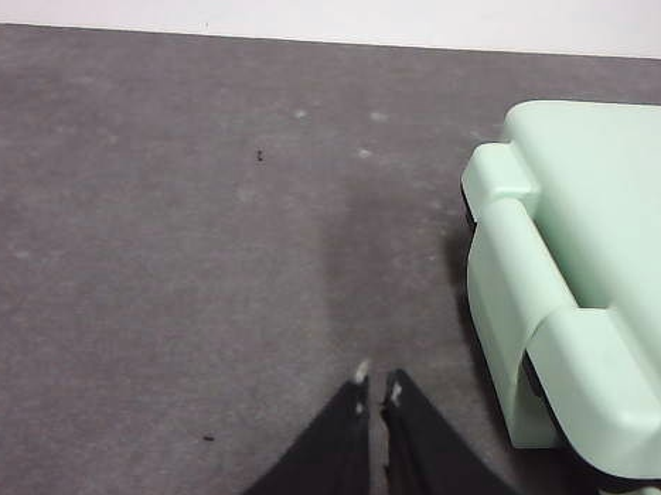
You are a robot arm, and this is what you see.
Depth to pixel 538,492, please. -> about 0.24 meters
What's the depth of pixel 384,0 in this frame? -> about 0.67 meters
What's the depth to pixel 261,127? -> about 0.50 meters
